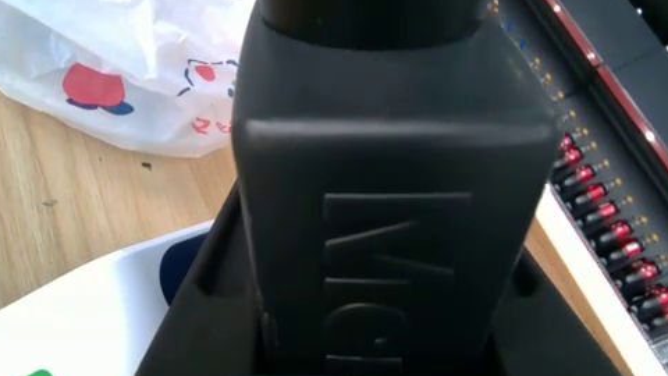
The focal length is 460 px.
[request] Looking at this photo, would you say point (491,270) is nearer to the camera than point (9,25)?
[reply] Yep.
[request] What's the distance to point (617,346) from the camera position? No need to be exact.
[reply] About 13 in.
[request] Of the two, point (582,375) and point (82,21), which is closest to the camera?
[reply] Point (582,375).
